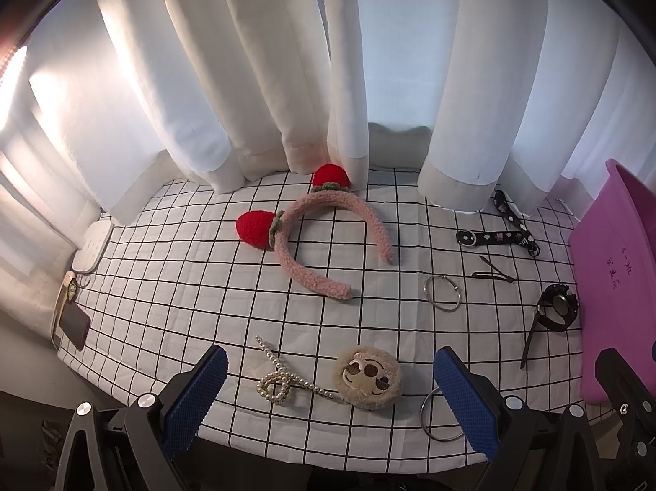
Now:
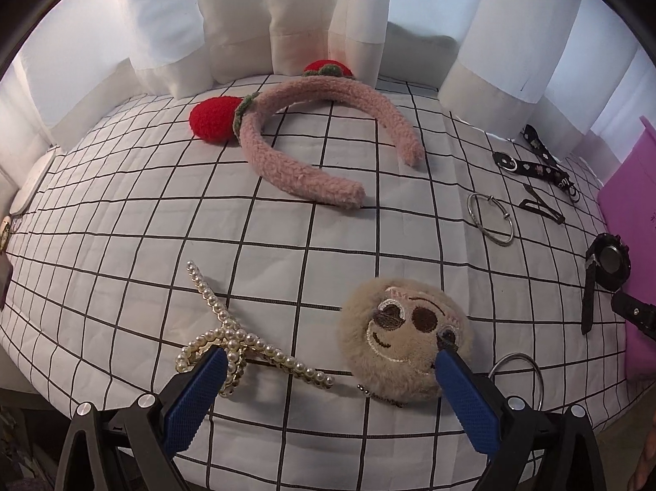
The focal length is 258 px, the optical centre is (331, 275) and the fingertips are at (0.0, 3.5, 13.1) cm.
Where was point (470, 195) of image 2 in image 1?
[428, 277]
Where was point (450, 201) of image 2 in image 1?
[411, 285]
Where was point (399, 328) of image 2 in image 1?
[357, 374]
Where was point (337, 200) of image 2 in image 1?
[335, 297]
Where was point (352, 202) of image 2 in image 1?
[345, 297]
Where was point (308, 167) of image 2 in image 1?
[319, 277]
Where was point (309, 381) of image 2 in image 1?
[321, 396]
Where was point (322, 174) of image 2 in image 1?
[327, 281]
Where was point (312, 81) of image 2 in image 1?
[318, 197]
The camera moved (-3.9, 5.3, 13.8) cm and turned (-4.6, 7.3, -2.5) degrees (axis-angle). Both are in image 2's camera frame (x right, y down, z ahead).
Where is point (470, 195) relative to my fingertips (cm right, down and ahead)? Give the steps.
In image 1: (428, 277)
Lens distortion: too large to triangulate
Estimated depth: about 19.6 cm
Right of the camera: about 12.3 cm
Down from the camera: about -7.1 cm
From the fingertips = (right, down, depth) - fingertips = (12.3, -7.1, 19.6) - (0.0, 3.5, 13.1) = (12.3, -10.6, 6.5) cm
Between the fingers? no
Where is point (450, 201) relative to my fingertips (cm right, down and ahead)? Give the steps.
In image 1: (411, 285)
Lens distortion: too large to triangulate
Estimated depth: about 19.4 cm
Right of the camera: about 10.0 cm
Down from the camera: about -6.3 cm
From the fingertips = (right, down, depth) - fingertips = (10.0, -6.3, 19.4) - (0.0, 3.5, 13.1) = (10.0, -9.8, 6.3) cm
Between the fingers? no
